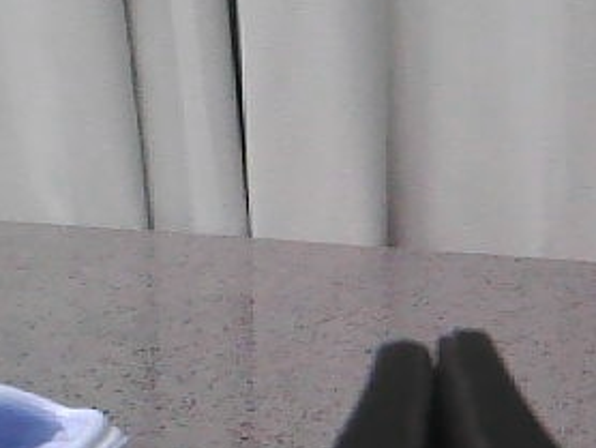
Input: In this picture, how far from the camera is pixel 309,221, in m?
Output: 0.709 m
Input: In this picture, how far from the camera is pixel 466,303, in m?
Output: 0.593 m
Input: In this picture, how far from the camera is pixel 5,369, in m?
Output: 0.542 m
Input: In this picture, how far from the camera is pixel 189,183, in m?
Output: 0.737 m
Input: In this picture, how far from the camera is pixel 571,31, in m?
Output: 0.611 m
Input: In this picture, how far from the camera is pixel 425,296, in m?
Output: 0.603 m
